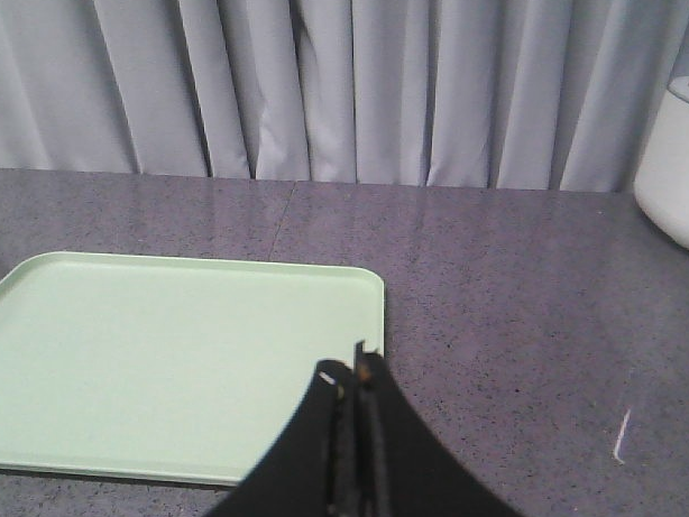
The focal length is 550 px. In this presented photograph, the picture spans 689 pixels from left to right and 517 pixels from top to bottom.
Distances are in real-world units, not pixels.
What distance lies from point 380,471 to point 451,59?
27.55 inches

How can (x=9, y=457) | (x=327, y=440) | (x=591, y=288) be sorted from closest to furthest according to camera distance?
(x=327, y=440) → (x=9, y=457) → (x=591, y=288)

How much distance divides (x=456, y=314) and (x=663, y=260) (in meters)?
0.275

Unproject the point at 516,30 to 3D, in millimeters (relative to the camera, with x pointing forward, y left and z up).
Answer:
(687, -214, 283)

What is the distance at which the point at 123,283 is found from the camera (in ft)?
1.839

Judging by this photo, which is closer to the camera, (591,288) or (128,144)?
(591,288)

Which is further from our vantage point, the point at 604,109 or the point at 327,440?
the point at 604,109

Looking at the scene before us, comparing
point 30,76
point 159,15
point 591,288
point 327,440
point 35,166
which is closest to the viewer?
point 327,440

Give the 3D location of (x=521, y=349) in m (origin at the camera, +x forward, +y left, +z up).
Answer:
(0.494, -0.156, -0.080)

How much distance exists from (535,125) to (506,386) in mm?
423

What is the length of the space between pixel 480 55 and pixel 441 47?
5.0 cm

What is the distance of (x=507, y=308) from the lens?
21.46 inches

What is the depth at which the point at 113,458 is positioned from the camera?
381 millimetres

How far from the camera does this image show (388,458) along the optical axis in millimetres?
76

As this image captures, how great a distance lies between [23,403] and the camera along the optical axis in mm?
421

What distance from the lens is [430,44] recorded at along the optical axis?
2.335ft

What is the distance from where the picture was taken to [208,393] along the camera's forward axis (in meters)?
0.434

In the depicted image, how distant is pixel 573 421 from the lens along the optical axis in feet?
1.390

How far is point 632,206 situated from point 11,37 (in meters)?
0.855

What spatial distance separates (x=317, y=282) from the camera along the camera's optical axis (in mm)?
573

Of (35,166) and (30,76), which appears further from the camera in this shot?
(35,166)

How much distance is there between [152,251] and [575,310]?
1.492 feet

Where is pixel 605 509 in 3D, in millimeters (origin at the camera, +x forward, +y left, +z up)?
(359, -166, -160)
